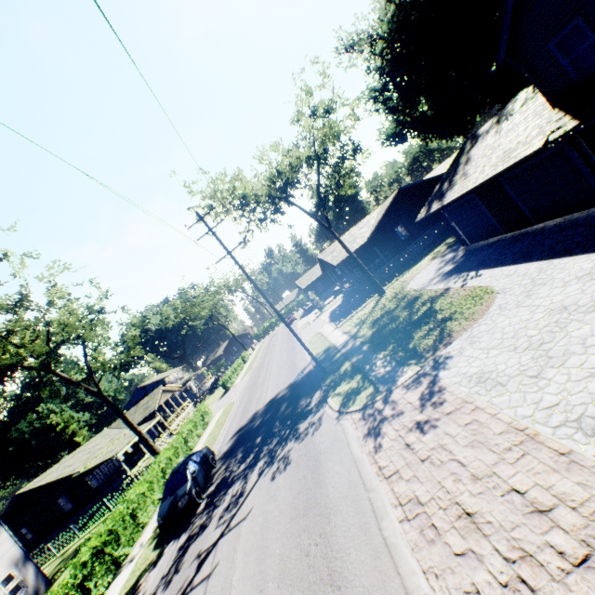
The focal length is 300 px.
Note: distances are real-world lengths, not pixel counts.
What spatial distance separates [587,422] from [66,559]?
110 ft

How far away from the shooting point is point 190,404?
51562 mm

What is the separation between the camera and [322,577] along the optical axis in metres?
6.12

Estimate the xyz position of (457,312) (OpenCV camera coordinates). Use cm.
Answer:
(662, 63, 1228)

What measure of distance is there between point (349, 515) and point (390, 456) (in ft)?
5.62

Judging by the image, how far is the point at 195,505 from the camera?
531 inches

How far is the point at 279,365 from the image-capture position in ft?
102

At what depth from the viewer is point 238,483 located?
1291 cm

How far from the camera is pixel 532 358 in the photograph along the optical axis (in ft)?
24.1

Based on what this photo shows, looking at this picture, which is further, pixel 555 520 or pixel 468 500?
pixel 468 500

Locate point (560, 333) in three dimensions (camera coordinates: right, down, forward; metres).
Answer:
(6.57, 0.90, 7.44)

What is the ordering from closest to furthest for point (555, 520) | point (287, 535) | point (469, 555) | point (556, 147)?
point (555, 520)
point (469, 555)
point (287, 535)
point (556, 147)

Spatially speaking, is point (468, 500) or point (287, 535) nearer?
point (468, 500)

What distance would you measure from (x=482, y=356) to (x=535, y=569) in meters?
5.67

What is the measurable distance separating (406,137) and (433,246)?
23.4 metres

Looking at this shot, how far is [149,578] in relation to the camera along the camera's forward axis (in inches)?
437

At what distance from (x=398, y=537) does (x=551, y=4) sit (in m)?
15.3

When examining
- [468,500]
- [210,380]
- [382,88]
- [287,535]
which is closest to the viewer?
[468,500]

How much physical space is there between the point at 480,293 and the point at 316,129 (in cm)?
2063

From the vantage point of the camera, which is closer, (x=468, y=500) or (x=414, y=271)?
(x=468, y=500)

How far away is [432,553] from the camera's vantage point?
502cm

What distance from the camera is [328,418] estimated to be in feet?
40.2

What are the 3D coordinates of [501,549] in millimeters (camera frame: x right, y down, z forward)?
(3006, 3719, 4383)
